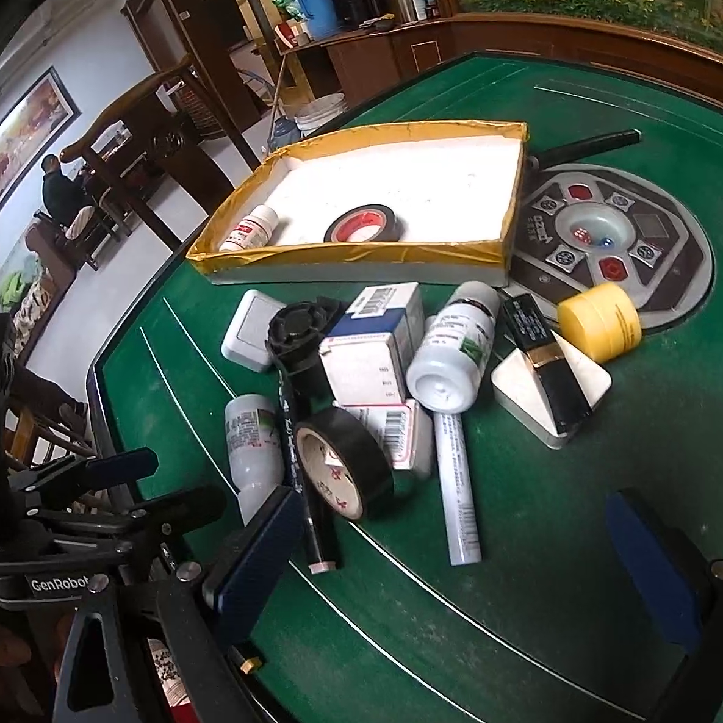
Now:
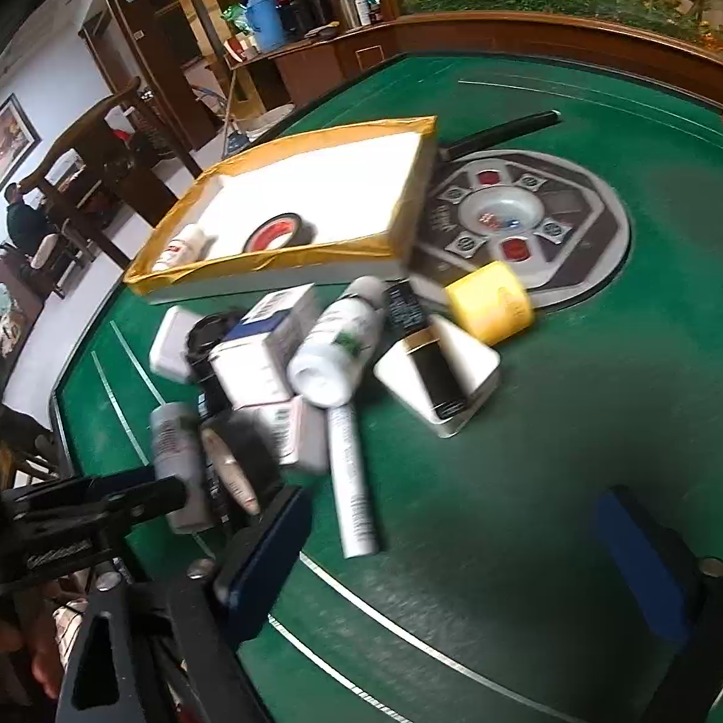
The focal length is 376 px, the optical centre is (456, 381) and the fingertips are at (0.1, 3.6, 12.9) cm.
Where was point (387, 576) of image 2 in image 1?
[487, 583]
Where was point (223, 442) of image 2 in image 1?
[324, 441]
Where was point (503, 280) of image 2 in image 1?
[618, 300]
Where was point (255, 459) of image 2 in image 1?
[367, 463]
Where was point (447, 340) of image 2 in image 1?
[564, 355]
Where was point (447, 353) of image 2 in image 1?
[572, 370]
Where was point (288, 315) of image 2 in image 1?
[403, 315]
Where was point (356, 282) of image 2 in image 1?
[465, 286]
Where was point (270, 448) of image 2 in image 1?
[385, 452]
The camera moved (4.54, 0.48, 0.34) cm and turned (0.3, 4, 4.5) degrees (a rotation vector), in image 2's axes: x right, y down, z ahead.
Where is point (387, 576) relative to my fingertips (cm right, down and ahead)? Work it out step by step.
In image 1: (487, 583)
Lens distortion: too large to triangulate
Estimated depth ≈ 16.5 cm
Right of the camera ≈ -3.4 cm
Down from the camera ≈ 9.6 cm
From the fingertips = (right, down, depth) − fingertips = (-3.4, 9.6, 16.5) − (0.1, 3.6, 12.9) = (-3.5, 6.0, 3.6) cm
Is that point where the fingertips would close? no
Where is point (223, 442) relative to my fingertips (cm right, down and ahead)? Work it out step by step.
In image 1: (324, 441)
Lens distortion: too large to triangulate
Estimated depth ≈ 14.6 cm
Right of the camera ≈ -10.6 cm
Down from the camera ≈ 2.8 cm
From the fingertips = (right, down, depth) − fingertips = (-10.6, 2.8, 14.6) − (0.1, 3.6, 12.9) = (-10.7, -0.8, 1.7) cm
Is that point where the fingertips would close? no
